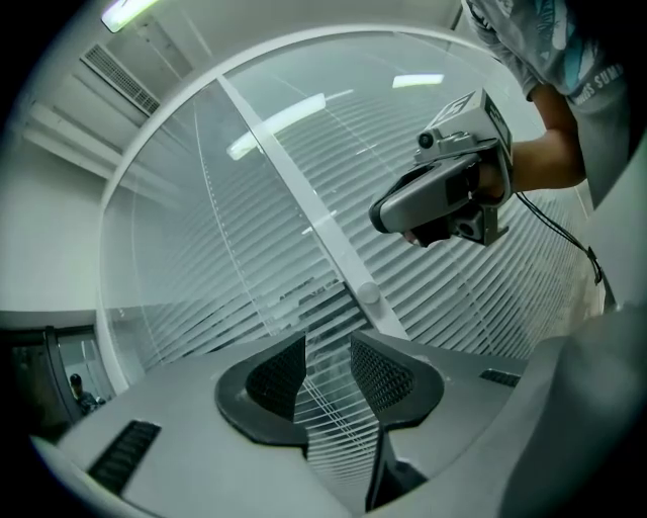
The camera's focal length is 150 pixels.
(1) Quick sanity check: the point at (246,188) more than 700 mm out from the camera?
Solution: No.
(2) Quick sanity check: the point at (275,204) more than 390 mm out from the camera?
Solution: No.
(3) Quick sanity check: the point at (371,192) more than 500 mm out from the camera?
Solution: No.
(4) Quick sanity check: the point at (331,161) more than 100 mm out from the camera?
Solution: Yes.
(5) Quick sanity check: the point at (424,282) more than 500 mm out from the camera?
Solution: No.
